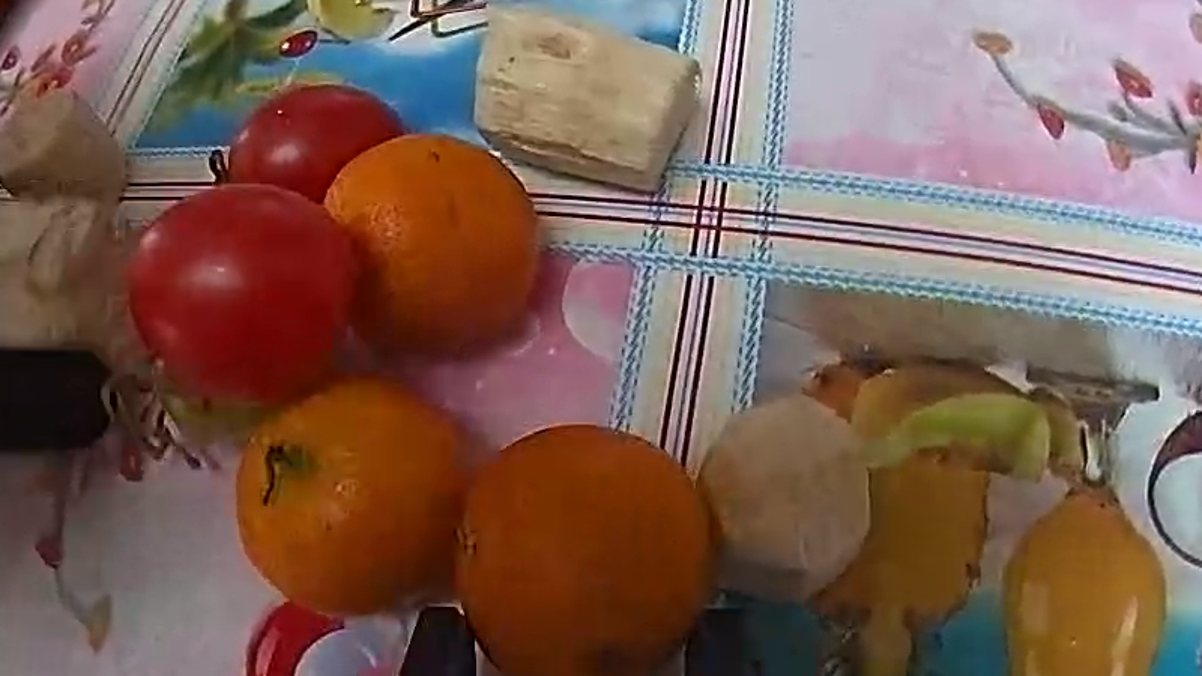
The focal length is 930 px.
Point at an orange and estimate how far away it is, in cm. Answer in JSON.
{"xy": [586, 541], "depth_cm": 10.9}
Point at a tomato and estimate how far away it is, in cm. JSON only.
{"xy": [244, 277], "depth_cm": 11.4}
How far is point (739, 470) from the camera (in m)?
0.126
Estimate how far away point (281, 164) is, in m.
0.152
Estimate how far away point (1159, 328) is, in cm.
14.1
